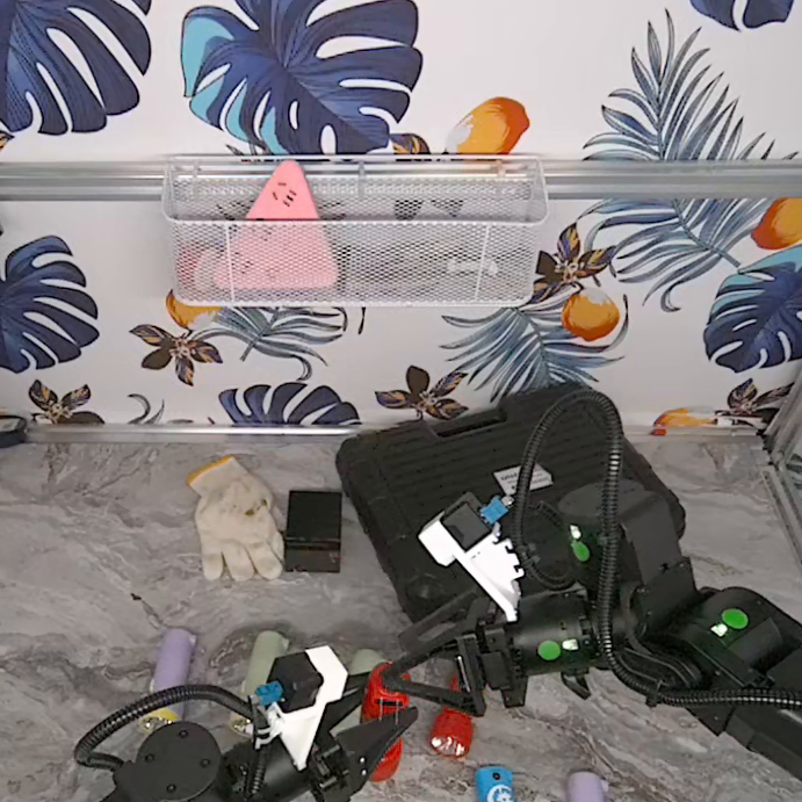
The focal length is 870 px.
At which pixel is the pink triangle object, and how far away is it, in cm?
(266, 254), 89.7 cm
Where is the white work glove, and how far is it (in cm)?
(240, 527), 112.4 cm
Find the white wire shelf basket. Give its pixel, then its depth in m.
(287, 230), 0.939 m
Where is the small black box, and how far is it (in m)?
(312, 518), 1.099 m
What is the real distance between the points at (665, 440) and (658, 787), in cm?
54.4
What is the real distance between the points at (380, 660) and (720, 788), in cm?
38.2
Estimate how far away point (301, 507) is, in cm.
111.0
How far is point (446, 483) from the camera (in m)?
1.094
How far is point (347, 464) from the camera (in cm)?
112.9
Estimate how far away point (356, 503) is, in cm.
112.1
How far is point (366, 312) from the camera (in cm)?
113.3
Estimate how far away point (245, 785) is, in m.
0.640
